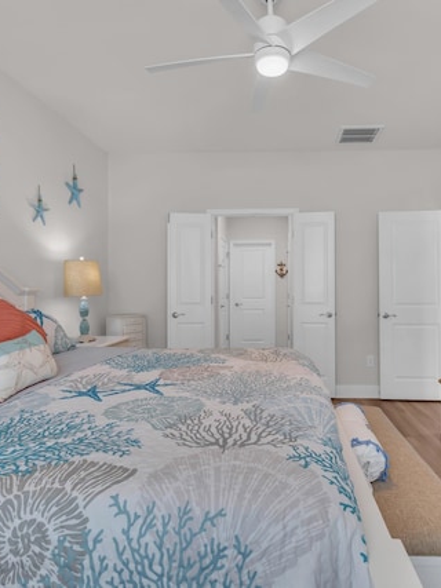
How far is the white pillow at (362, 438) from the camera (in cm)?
135.9
